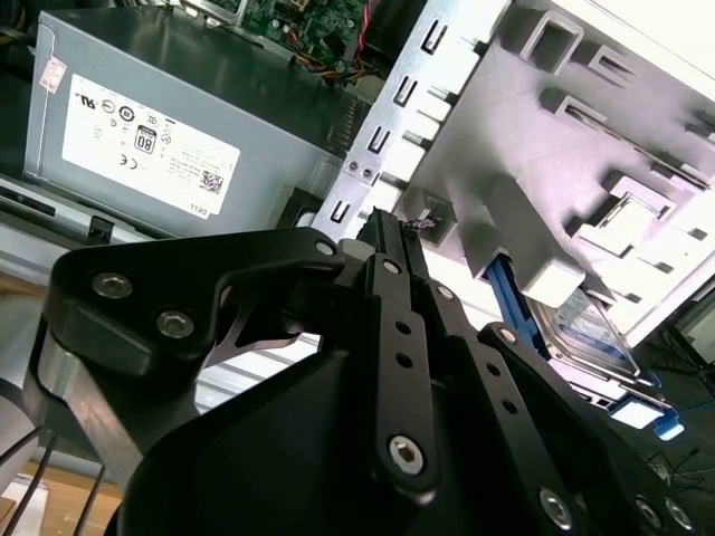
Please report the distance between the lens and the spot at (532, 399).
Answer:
That's 10.5 centimetres.
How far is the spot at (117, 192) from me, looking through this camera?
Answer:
Depth: 21.8 centimetres.
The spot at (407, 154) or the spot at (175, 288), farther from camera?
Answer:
the spot at (407, 154)
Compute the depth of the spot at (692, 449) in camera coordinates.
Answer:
174.9 centimetres, roughly.
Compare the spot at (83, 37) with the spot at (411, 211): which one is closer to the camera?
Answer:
The closer one is the spot at (83, 37).
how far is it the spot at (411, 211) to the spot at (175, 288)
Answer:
The distance is about 30.2 centimetres.
